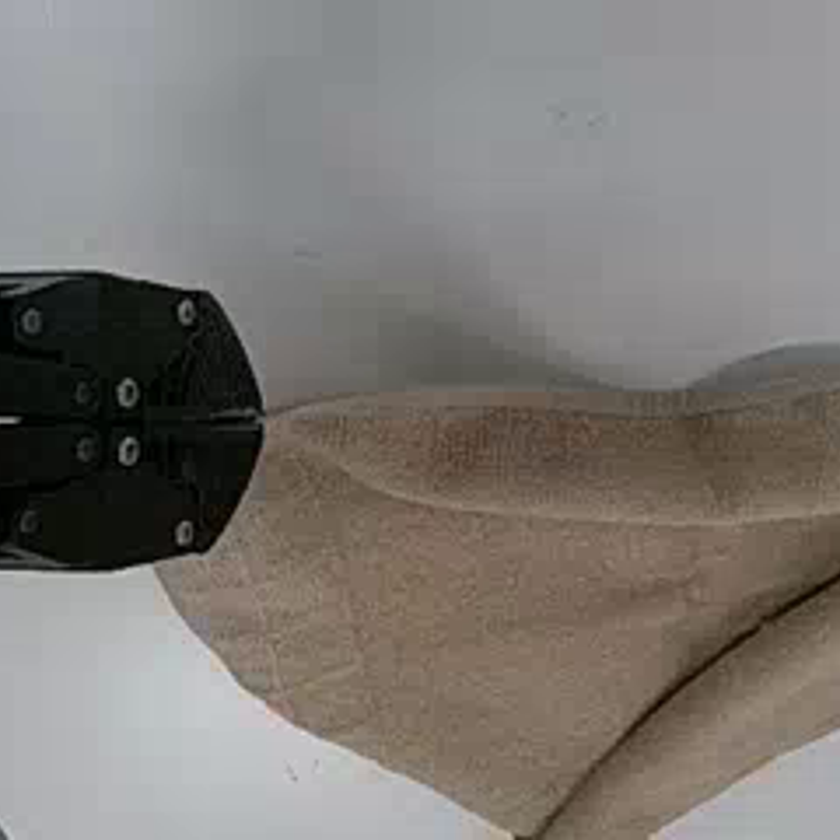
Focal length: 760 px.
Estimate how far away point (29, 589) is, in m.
0.302
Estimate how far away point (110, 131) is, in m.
0.298
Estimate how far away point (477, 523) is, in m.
0.289
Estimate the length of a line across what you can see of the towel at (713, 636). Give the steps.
Real size ≈ 17.5 cm
Opposite edges: (696, 392), (725, 787)
Apparent size = √((725 - 696)² + (787 - 392)²) = 396 px
